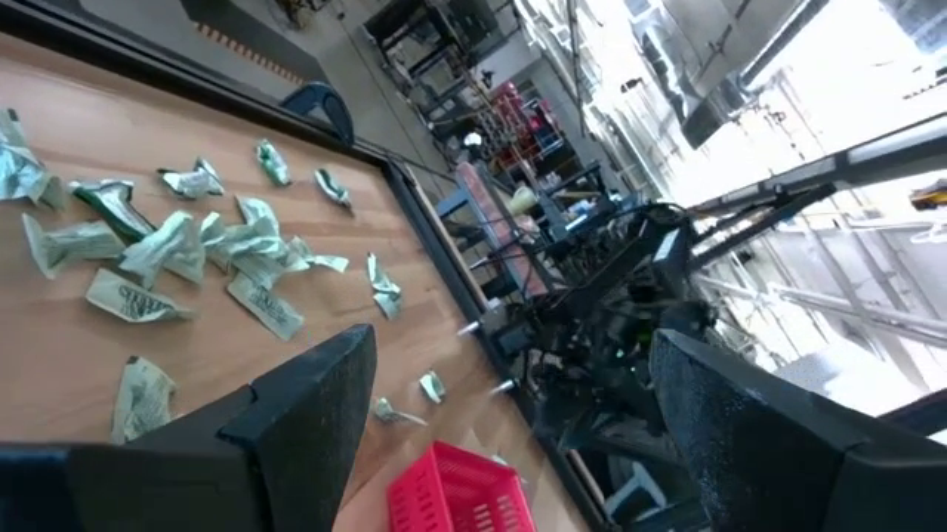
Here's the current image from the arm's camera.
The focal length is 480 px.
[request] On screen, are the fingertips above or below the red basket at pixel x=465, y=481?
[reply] above
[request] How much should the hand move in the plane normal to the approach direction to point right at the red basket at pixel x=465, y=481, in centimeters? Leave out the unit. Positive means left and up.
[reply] [2.2, -27.3]
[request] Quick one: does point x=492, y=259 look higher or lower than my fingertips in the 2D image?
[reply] higher
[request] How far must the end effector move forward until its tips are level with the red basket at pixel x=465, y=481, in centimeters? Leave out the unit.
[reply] 24.6
